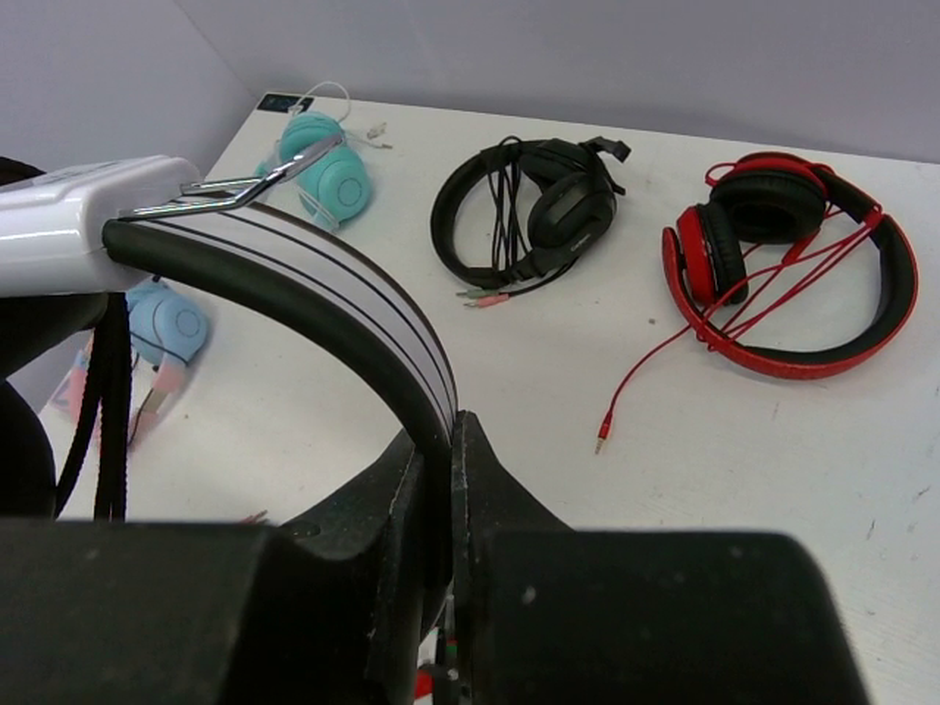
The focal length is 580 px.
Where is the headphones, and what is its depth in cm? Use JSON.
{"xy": [774, 197], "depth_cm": 44.7}
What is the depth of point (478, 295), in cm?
59.8
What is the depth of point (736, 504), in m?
0.436
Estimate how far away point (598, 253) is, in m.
0.573
